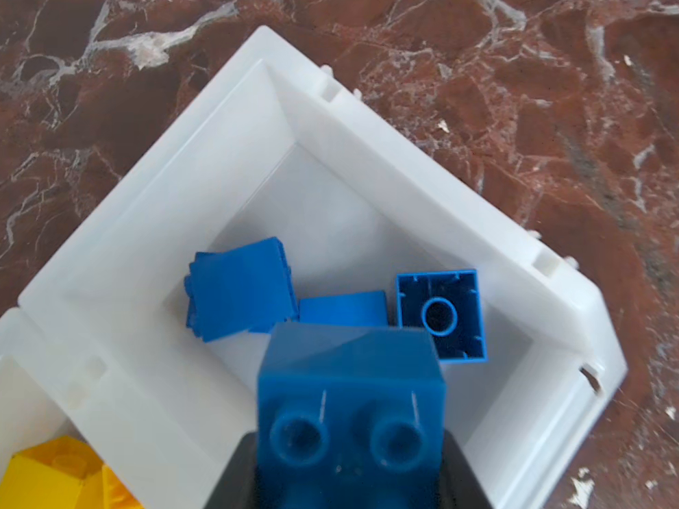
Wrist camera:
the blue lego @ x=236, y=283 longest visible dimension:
46mm.
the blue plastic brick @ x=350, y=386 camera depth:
77mm.
